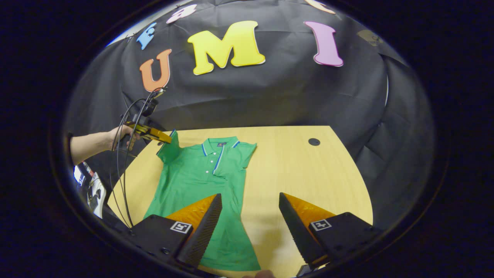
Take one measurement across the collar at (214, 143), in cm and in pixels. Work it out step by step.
Real size ≈ 16.7 cm
Edges: (202, 148), (236, 137)
Size in the image = √((236 - 202)² + (148 - 137)²) = 36 px
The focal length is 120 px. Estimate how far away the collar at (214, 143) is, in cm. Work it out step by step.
Depth = focal length · real size / size in the image = 120 · 16.7 / 36 = 55.7 cm
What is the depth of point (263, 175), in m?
0.380
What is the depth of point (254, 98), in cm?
53.6
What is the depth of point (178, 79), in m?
0.501
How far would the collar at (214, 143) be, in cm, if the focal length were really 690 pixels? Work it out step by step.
Depth = focal length · real size / size in the image = 690 · 16.7 / 36 = 320.1 cm
